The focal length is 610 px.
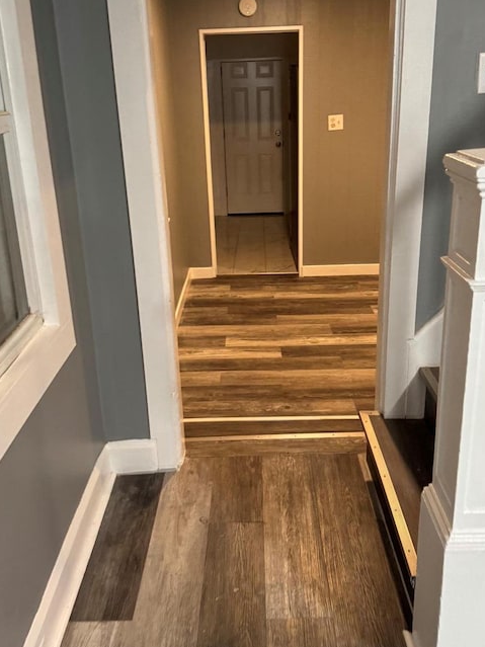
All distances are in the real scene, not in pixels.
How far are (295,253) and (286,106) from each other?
2.23 meters

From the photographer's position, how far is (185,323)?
414cm

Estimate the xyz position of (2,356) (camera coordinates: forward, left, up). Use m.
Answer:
(1.60, 0.62, -0.09)

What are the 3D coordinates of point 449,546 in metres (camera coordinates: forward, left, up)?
(1.41, -0.46, -0.50)

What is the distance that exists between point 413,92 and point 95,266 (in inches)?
49.7

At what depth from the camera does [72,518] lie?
2.01 metres

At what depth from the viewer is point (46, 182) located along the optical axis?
5.89 feet

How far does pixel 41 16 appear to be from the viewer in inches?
71.8

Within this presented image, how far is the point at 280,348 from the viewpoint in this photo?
3677 mm

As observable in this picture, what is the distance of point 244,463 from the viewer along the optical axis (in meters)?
2.56

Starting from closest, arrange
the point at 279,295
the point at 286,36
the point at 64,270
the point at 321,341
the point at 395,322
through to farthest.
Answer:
1. the point at 64,270
2. the point at 395,322
3. the point at 321,341
4. the point at 279,295
5. the point at 286,36

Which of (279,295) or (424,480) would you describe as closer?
(424,480)

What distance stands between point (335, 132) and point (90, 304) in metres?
3.03

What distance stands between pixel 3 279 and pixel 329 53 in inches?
141

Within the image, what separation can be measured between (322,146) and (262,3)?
1.13m

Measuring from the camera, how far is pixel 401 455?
2224 millimetres

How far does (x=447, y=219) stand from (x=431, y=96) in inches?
16.8

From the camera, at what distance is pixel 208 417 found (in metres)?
2.94

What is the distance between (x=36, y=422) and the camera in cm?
169

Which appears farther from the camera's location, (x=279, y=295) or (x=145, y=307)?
(x=279, y=295)

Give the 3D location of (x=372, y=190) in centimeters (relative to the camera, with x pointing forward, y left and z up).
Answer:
(481, -103, 105)

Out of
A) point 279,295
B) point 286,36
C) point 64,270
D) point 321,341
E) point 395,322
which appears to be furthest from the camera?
point 286,36

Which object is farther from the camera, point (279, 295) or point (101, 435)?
point (279, 295)
